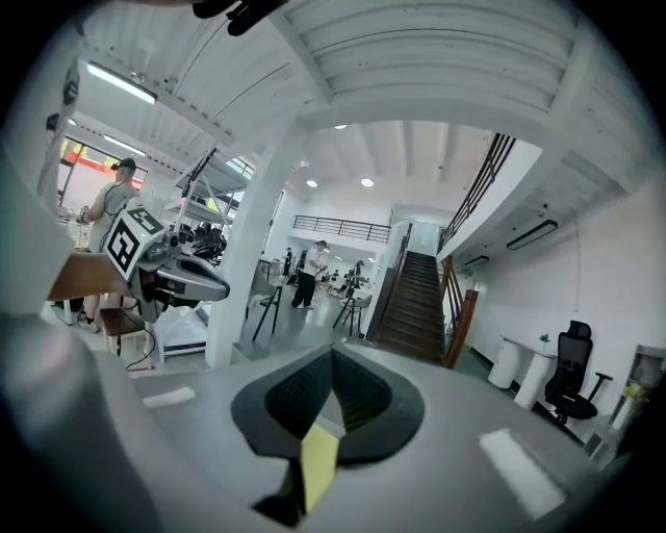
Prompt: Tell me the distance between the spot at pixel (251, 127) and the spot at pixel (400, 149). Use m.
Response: 5.092 m

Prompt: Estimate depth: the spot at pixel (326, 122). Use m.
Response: 1.191 m

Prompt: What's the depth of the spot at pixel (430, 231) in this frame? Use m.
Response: 6.236 m

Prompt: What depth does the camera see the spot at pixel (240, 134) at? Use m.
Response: 1.720 m

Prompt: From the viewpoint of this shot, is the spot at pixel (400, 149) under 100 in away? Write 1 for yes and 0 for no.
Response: 0

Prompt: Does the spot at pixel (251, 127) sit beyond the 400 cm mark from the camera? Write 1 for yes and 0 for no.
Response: 0

